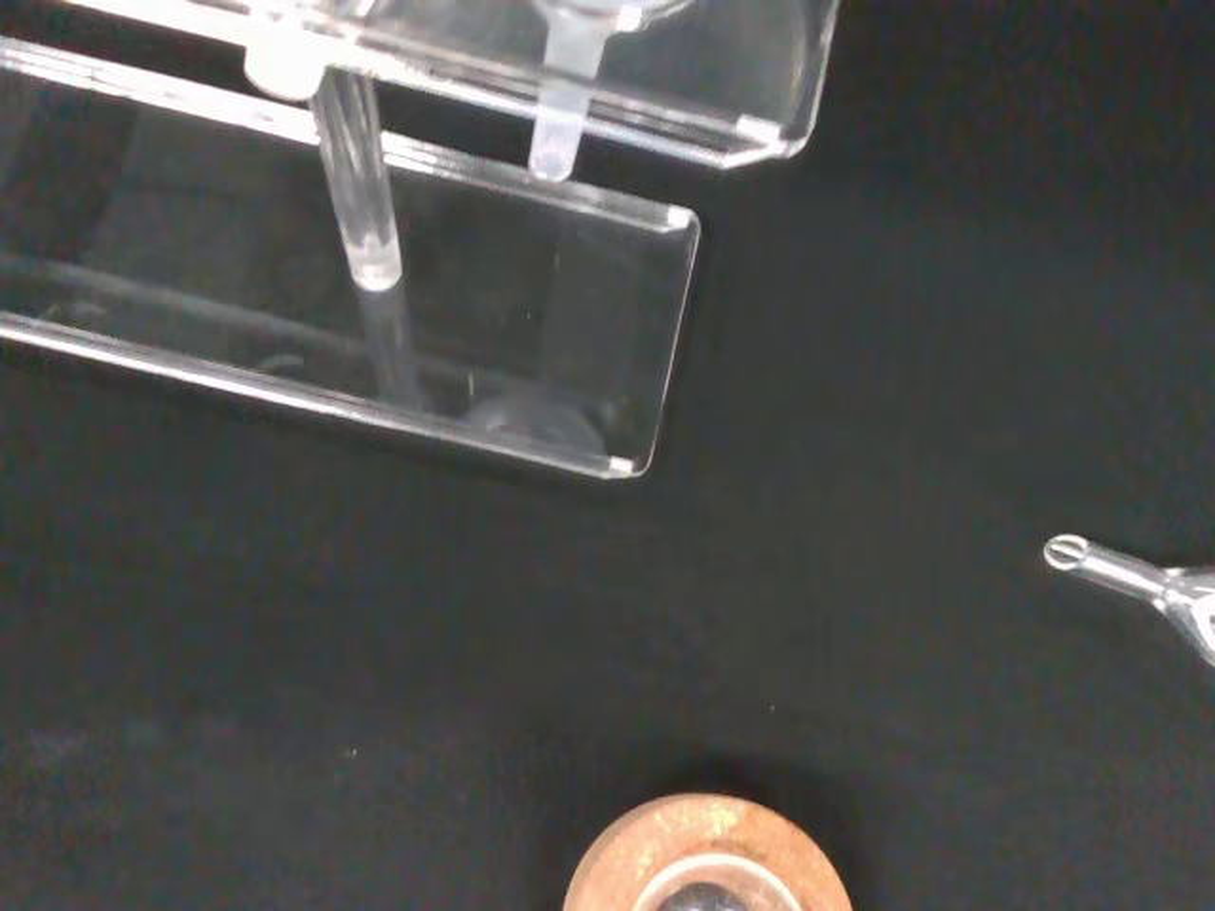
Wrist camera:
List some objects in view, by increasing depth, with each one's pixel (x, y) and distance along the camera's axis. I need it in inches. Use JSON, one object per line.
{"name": "clear test tube", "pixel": [283, 61], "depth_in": 8.7}
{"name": "round wooden object", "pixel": [619, 872], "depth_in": 12.1}
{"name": "clear acrylic rack", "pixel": [291, 251], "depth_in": 14.8}

